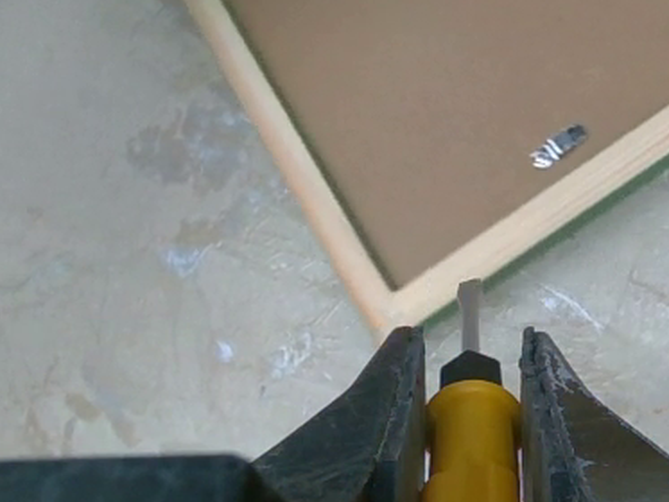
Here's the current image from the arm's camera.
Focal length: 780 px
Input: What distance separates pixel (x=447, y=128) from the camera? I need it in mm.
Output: 313 mm or so.
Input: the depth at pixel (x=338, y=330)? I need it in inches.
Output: Depth: 12.9 in.
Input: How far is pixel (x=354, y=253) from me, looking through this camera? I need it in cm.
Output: Close to 31.0 cm.
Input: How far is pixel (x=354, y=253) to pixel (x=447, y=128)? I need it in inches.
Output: About 2.5 in, straight-line.
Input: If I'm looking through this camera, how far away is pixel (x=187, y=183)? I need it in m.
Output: Maybe 0.371 m.
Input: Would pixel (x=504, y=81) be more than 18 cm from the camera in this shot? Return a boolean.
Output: true
